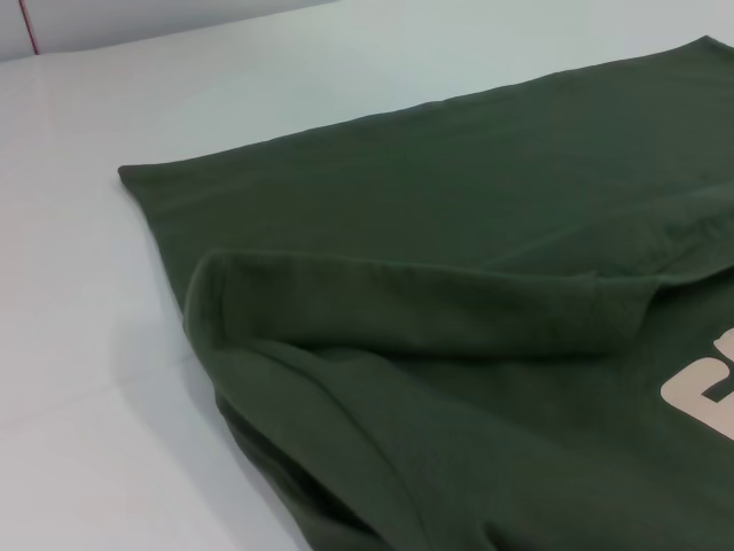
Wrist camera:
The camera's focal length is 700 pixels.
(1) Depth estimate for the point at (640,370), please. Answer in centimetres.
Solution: ~29.2 centimetres.
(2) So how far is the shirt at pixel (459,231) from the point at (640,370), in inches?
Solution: ~5.4 inches.
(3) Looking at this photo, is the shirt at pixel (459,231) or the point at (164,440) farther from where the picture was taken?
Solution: The shirt at pixel (459,231).
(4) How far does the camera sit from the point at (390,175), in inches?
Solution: ~18.2 inches.
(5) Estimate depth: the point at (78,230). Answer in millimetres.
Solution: ~431 millimetres.
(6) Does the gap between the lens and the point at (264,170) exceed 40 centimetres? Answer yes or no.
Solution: Yes.
